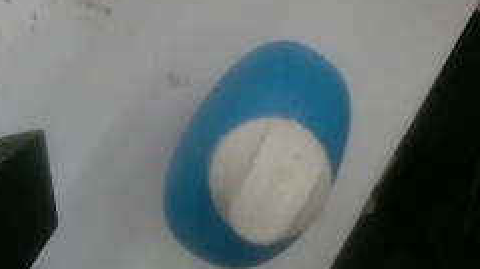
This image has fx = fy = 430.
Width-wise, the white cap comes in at 3.1 centimeters.
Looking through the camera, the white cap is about 10.7 centimeters away.
